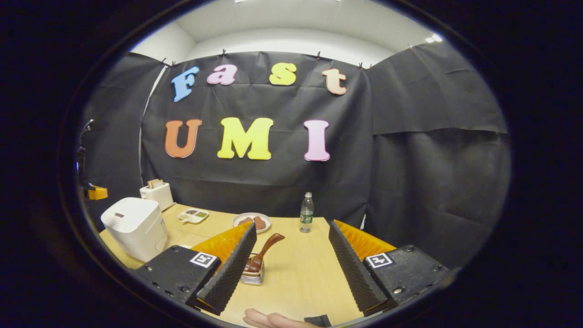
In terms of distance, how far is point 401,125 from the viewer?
64.5 cm

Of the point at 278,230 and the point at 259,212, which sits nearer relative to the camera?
the point at 278,230

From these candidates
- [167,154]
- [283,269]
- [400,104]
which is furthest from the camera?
[167,154]

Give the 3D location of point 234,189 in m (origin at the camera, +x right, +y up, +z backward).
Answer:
(-0.365, -0.158, -0.871)

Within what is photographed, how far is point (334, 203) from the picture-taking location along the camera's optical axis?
0.982 meters

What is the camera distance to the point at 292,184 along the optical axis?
0.917 metres

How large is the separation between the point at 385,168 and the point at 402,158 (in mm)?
162

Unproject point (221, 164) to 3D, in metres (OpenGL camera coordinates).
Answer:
(-0.445, 0.022, -0.846)

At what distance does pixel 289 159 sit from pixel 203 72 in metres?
1.024

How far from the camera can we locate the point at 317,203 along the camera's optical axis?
3.168 feet

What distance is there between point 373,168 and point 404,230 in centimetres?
54.7

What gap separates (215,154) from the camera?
32.81 inches

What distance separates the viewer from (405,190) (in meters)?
0.632

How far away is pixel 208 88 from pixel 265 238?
3.624 ft

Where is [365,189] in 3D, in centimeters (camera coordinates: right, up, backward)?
(53.8, -18.2, -96.5)

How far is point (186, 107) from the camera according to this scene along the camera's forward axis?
0.750m

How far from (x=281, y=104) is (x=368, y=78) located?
0.783 m

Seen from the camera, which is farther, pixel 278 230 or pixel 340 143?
pixel 340 143

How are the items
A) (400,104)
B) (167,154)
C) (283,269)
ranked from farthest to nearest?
(167,154) > (400,104) > (283,269)

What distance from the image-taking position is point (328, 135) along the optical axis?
0.890 metres

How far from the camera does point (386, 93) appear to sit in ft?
2.347

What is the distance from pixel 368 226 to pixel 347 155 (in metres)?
0.643
